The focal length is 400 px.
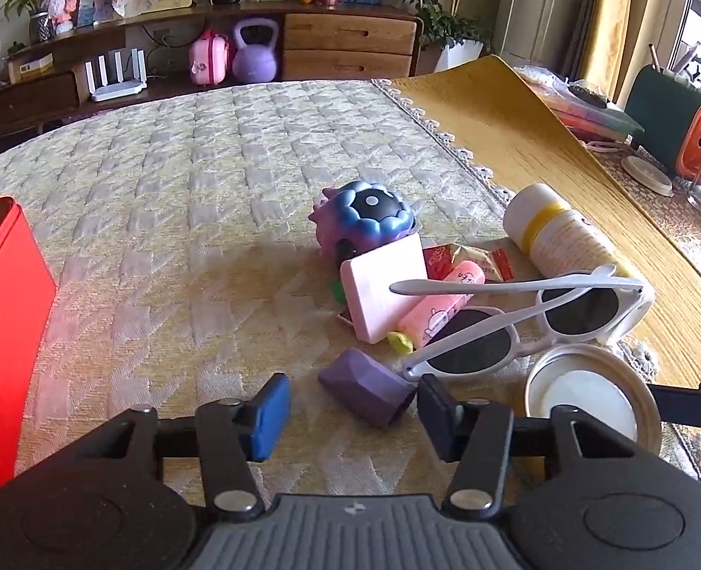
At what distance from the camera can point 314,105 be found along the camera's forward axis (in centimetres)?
40.9

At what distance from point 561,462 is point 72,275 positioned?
255 millimetres

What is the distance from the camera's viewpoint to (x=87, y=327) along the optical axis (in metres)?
0.179

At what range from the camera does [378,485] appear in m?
0.142

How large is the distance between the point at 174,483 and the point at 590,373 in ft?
0.609

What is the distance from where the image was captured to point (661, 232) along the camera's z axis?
30.9 centimetres

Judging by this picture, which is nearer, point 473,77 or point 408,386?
point 408,386

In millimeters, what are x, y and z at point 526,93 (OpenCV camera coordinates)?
(221, -242, 432)

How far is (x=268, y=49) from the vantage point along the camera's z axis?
1303 mm

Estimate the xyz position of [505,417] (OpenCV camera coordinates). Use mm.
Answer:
(37, 31, 86)

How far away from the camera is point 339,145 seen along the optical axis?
341 mm

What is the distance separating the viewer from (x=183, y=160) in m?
0.304

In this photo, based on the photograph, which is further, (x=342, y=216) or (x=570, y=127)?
(x=570, y=127)

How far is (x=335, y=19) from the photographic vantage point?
123.9 centimetres

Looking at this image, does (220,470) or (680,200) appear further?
(680,200)

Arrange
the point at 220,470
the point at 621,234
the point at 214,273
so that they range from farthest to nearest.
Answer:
the point at 621,234
the point at 214,273
the point at 220,470

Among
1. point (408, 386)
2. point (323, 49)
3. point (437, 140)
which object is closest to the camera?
point (408, 386)

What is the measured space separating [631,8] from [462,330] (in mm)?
1733

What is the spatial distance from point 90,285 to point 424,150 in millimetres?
292

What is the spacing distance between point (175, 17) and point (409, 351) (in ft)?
5.204

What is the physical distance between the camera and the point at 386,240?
0.190 meters

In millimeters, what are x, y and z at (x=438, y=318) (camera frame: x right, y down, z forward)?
(41, 15, 183)

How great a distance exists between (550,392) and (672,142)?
49.4cm
